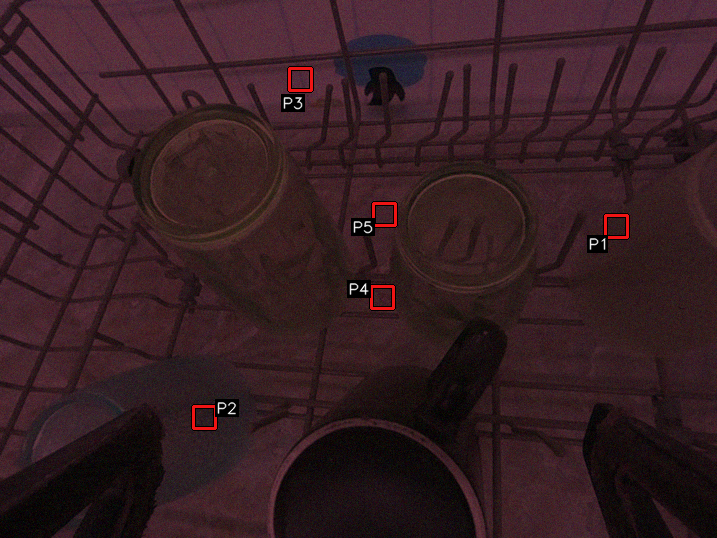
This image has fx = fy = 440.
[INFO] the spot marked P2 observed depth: 216 millimetres
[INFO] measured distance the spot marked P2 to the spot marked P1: 222 millimetres
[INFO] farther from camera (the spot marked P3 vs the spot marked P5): the spot marked P3
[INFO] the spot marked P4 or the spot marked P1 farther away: the spot marked P4
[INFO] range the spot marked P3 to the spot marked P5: 190 millimetres
